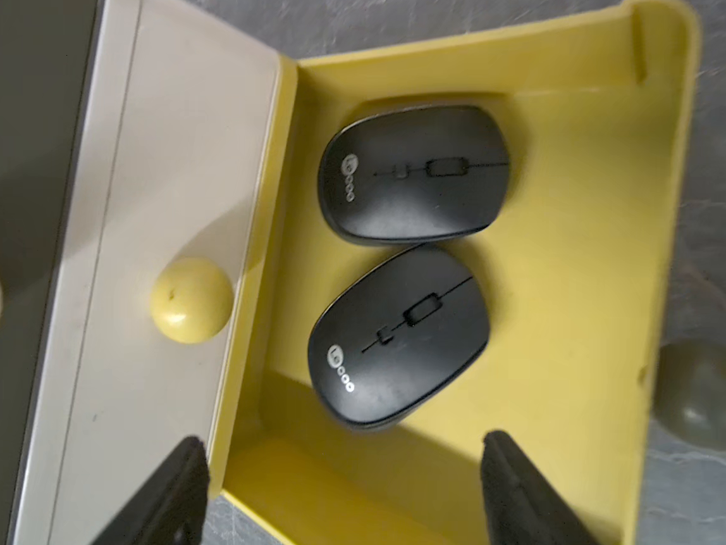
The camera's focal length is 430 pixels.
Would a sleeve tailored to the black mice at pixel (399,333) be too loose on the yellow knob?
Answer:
Yes
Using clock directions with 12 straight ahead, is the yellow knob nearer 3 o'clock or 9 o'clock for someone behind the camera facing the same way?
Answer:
9 o'clock
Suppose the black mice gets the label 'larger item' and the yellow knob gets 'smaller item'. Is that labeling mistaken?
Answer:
No
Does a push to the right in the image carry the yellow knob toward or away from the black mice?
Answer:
Toward
